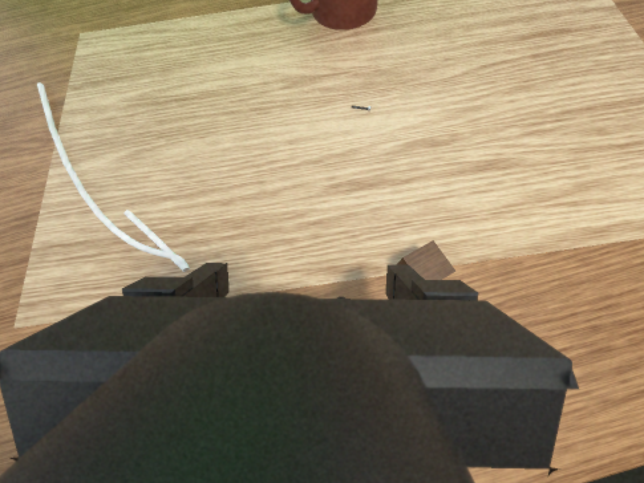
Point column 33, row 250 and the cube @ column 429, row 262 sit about 35 centimetres from each other.
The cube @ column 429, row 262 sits 20 centimetres from the camera.
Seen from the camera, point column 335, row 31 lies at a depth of 33 centimetres.
